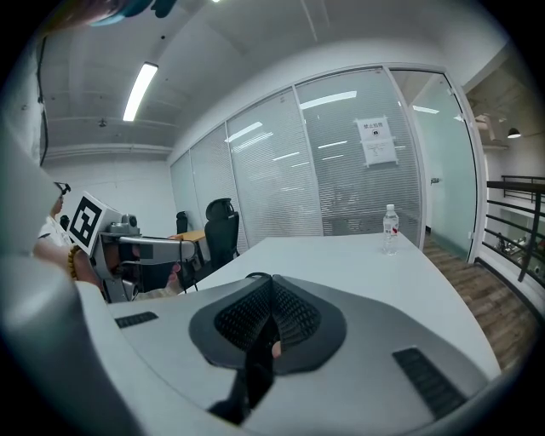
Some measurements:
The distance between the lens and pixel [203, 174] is 2.057 m.
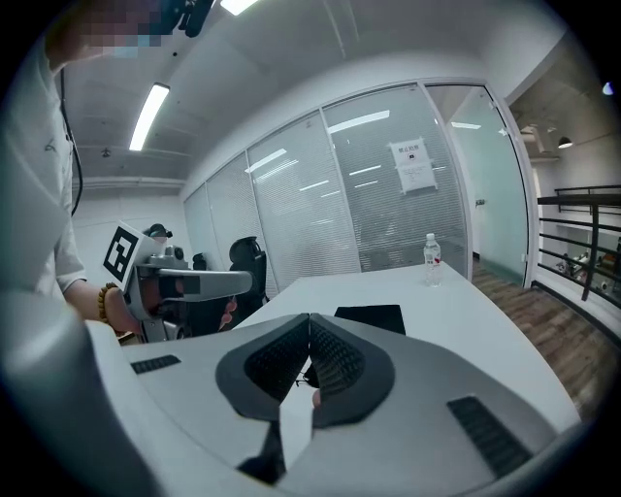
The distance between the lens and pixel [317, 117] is 1.274 m.
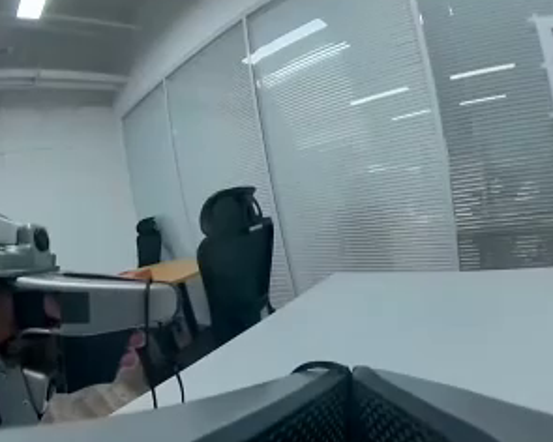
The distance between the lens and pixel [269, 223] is 1.277 m.
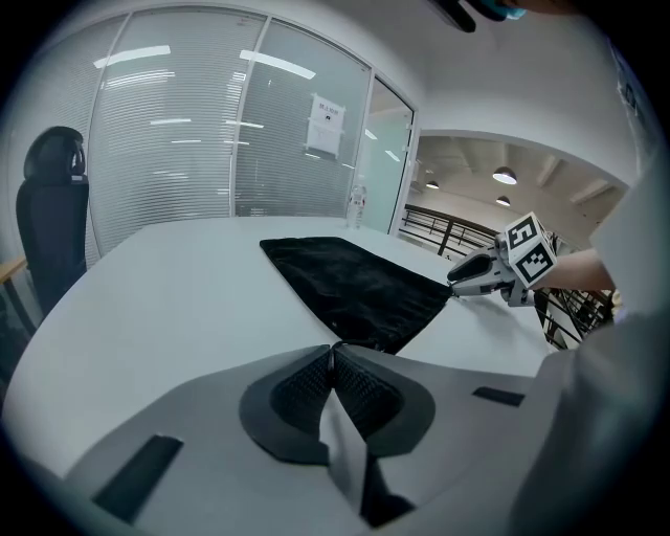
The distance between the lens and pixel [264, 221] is 0.605 m.
